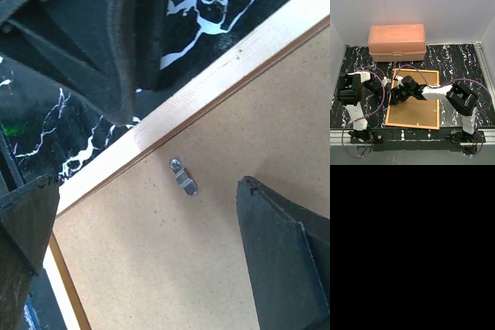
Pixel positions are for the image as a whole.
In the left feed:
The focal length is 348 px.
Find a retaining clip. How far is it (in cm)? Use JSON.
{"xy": [183, 177], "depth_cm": 18.3}
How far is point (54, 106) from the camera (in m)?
0.265
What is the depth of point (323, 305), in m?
0.070
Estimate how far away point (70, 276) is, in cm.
24.6
